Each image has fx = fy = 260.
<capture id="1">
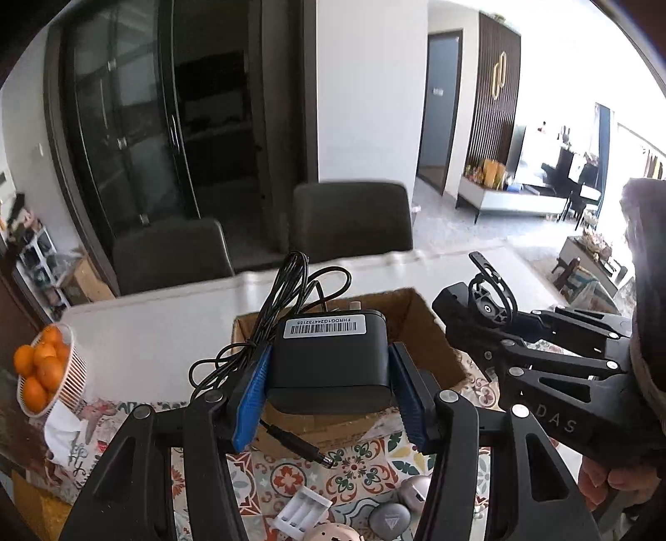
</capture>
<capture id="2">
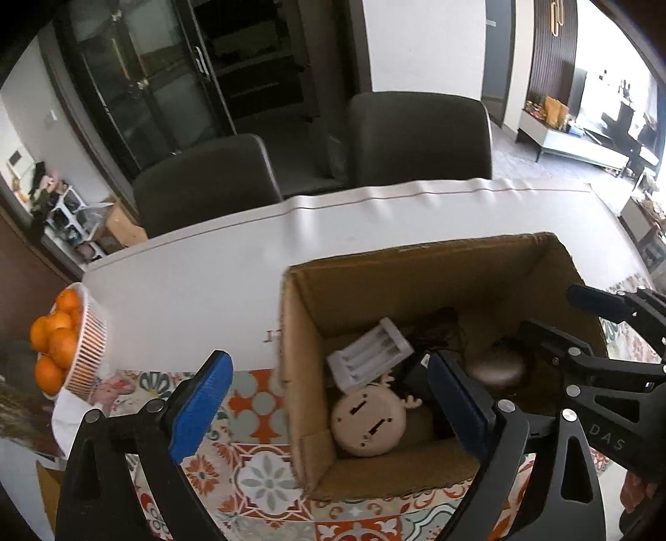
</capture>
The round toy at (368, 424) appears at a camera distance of 20 centimetres.
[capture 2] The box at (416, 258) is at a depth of 17 centimetres.
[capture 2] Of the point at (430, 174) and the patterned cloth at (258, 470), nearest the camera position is the patterned cloth at (258, 470).
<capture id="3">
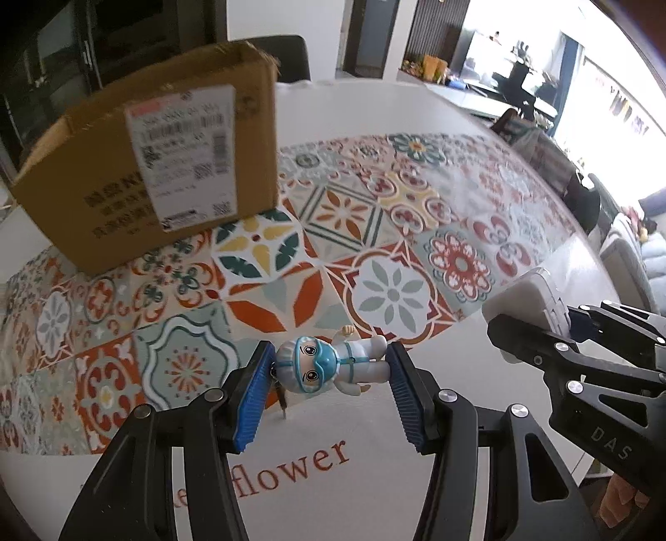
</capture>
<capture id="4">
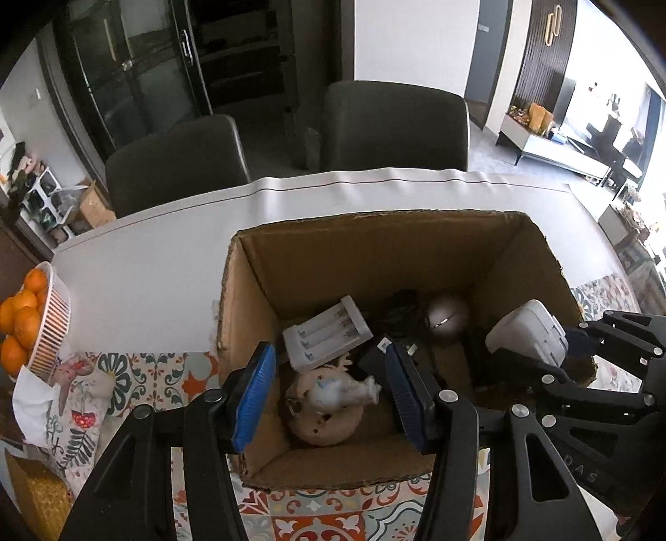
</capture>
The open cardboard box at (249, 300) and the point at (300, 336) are 8 centimetres apart.
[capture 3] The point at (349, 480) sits 15 centimetres from the camera.
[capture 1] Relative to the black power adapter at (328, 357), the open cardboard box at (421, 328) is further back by 22 centimetres.
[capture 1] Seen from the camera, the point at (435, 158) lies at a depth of 330 centimetres.
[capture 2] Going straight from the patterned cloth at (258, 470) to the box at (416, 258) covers 28 centimetres.
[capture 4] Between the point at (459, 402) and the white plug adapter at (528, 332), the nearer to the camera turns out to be the point at (459, 402).
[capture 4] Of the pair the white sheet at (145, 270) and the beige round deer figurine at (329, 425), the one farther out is the white sheet.
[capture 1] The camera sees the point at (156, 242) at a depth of 55 centimetres.
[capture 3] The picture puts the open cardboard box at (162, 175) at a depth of 15 centimetres.
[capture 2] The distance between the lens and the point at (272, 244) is 40 centimetres.
